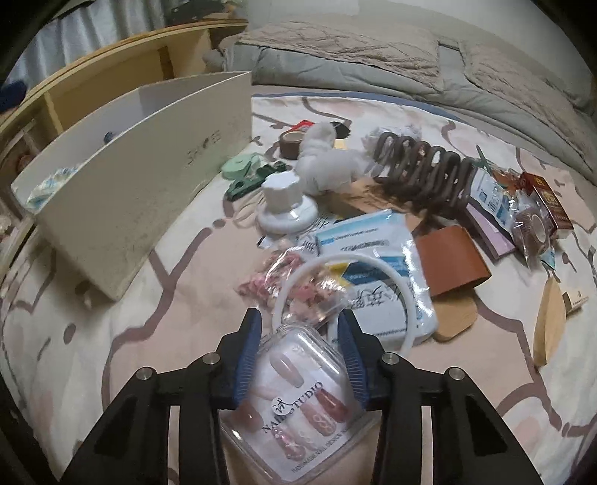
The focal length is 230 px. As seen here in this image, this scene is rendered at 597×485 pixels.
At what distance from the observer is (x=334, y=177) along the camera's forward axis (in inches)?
6.42

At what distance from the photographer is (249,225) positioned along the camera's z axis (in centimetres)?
18.9

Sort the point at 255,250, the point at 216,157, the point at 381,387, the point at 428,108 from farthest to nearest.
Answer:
the point at 428,108
the point at 216,157
the point at 255,250
the point at 381,387

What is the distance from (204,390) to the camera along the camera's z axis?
61mm

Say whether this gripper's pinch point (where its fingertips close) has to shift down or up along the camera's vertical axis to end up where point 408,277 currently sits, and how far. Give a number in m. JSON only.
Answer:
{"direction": "up", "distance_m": 0.024}

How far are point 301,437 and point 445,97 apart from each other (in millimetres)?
806

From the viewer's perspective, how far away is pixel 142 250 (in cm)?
17.5

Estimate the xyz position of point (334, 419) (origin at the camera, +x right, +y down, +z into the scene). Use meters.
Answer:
(0.016, 0.078, 0.090)

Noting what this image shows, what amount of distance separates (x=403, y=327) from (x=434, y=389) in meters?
0.053

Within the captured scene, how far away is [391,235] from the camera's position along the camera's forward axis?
144 millimetres

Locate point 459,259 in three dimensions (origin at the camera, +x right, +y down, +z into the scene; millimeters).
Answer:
(103, 2, 124)

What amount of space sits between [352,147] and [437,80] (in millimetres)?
540

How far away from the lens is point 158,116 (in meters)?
0.135

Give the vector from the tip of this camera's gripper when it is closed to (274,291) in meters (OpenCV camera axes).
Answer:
(-0.017, -0.015, 0.011)

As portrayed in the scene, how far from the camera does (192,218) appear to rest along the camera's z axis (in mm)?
205

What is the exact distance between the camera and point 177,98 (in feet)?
0.928

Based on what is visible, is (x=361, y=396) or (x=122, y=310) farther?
(x=122, y=310)

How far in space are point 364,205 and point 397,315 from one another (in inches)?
3.59

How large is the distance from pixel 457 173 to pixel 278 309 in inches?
6.54

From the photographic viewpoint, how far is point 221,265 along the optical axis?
16.5 cm

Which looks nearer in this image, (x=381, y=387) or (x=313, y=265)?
(x=381, y=387)

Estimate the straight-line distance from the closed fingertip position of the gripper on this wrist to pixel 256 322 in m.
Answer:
0.032

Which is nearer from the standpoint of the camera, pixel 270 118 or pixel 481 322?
pixel 481 322

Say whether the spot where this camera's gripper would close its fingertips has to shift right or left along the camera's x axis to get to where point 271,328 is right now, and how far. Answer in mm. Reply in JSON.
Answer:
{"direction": "left", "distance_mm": 19}

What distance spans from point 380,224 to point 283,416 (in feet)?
0.430

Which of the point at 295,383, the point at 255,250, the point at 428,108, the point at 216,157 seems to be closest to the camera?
the point at 295,383

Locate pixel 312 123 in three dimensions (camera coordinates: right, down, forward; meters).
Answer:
(0.019, -0.214, 0.325)
